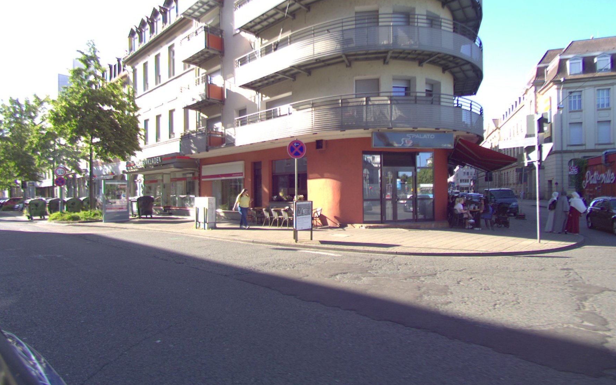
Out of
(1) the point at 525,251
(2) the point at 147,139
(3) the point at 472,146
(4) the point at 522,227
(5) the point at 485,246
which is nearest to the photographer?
(1) the point at 525,251

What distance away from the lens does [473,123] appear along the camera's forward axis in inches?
560

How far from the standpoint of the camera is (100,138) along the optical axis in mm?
22317

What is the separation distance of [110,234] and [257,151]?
27.8 ft

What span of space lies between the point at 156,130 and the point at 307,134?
18285 millimetres

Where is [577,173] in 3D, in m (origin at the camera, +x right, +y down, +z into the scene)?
(31.56, -2.20, 40.43)

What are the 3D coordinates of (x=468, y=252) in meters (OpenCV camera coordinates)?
(4.39, 1.58, 9.48)

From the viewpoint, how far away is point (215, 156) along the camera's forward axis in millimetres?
19945

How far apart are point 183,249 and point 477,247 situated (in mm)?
8989

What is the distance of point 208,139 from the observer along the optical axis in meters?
19.4

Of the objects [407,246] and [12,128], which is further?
[12,128]

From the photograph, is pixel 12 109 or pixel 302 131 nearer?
pixel 302 131

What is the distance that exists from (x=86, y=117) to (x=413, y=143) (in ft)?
67.3

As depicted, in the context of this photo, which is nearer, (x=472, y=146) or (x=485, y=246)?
(x=485, y=246)

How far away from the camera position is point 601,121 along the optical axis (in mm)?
49037

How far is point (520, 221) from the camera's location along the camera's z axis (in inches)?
790

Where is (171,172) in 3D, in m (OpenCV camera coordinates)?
(-8.80, -1.22, 22.45)

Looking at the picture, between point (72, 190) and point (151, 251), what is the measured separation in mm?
43575

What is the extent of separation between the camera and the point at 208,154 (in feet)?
63.7

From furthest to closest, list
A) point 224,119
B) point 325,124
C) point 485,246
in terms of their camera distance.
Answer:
point 224,119 > point 325,124 > point 485,246

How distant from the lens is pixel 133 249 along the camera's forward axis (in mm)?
11142

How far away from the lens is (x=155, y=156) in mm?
27328

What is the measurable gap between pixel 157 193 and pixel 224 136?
41.5 feet
